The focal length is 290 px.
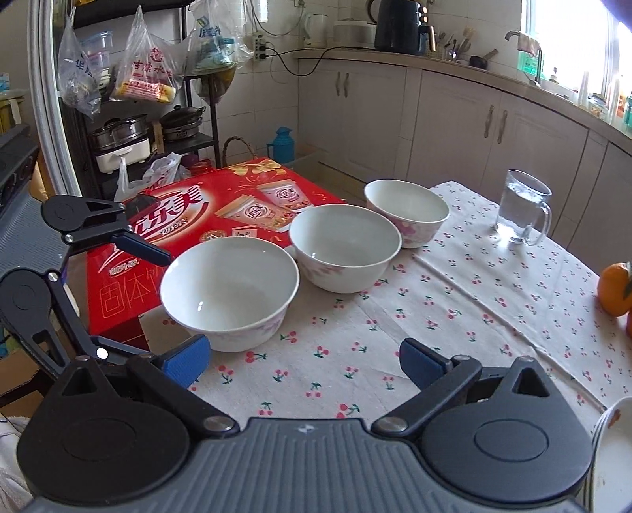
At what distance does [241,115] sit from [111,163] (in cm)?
87.2

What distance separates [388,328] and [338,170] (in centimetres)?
158.1

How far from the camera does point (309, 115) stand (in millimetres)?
1663

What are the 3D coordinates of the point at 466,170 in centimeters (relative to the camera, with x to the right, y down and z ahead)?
(68.4, -43.0, 106.8)

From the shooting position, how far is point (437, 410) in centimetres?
6.0

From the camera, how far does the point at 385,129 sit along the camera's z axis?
4.271 feet

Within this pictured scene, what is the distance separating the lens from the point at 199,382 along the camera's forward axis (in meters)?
0.21

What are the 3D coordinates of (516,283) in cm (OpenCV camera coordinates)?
(27.3, 1.5, 31.0)

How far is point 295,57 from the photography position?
1.44 m

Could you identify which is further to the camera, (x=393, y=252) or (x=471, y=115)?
(x=471, y=115)

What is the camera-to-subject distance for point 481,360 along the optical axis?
9.05 inches

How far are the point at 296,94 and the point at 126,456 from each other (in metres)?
1.96

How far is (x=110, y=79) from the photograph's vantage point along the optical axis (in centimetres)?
82.2

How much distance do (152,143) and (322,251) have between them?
1.15m

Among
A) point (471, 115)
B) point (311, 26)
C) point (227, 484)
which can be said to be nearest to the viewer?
point (227, 484)

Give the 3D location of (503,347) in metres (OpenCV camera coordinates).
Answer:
(0.197, 0.077, 0.239)

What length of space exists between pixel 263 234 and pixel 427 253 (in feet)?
0.73

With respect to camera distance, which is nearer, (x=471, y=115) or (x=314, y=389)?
(x=314, y=389)

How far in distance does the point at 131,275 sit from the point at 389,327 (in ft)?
1.04

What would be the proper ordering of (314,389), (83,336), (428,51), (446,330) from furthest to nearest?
(428,51) > (446,330) > (314,389) > (83,336)

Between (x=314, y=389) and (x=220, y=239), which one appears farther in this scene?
(x=220, y=239)

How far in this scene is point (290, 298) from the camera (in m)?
0.21

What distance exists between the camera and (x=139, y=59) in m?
0.73
